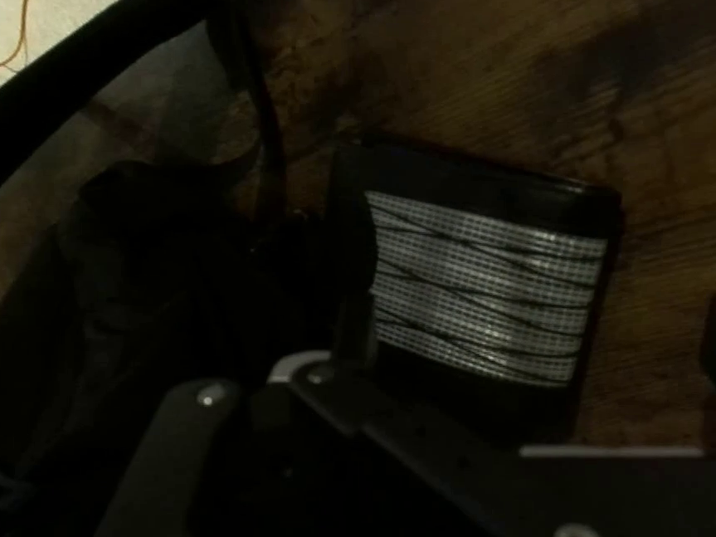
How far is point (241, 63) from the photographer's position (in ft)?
0.983

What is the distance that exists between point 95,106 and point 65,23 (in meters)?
0.054

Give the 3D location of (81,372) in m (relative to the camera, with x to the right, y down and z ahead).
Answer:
(-0.127, 0.048, 0.299)

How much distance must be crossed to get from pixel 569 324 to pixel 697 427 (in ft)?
0.207

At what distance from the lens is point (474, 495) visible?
0.251ft

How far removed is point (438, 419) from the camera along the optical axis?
9.4 cm

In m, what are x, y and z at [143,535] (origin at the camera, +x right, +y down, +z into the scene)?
(-0.027, 0.034, 0.081)

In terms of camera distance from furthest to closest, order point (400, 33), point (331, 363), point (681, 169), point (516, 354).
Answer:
point (400, 33) > point (516, 354) > point (681, 169) > point (331, 363)

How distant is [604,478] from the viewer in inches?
3.42

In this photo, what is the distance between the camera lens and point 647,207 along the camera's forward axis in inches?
8.03

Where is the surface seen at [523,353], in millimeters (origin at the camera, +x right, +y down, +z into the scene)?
(60, 31, 217)

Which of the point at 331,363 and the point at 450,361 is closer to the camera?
the point at 331,363

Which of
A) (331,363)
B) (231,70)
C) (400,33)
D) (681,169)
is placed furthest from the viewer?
(231,70)

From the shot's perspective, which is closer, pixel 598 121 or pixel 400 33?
pixel 598 121

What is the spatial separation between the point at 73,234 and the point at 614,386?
271 mm

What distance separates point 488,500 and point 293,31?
0.809 feet

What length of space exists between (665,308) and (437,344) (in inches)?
3.36

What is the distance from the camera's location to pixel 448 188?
22.3 cm

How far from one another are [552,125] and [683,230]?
59 mm

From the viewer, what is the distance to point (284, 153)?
29.8 centimetres

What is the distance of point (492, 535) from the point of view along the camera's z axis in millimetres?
72

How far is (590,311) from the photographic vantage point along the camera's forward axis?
0.701 ft

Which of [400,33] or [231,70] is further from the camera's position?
[231,70]
